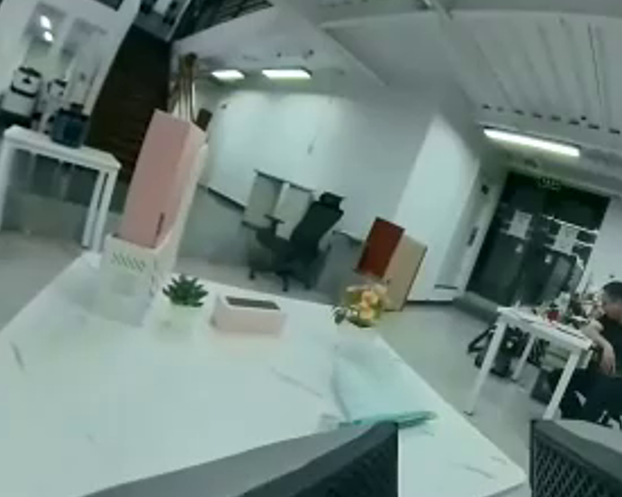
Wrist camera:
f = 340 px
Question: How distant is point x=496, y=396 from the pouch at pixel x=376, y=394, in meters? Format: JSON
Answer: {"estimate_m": 2.3}

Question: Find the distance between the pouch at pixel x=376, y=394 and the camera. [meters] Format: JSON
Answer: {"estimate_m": 0.5}

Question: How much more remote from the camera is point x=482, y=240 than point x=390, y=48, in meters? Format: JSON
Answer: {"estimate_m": 1.0}

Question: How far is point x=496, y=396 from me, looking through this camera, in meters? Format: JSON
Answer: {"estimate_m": 2.2}

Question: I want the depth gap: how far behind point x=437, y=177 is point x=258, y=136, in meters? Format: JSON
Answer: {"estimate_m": 1.6}

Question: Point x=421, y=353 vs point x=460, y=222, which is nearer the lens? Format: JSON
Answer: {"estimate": "point x=421, y=353"}

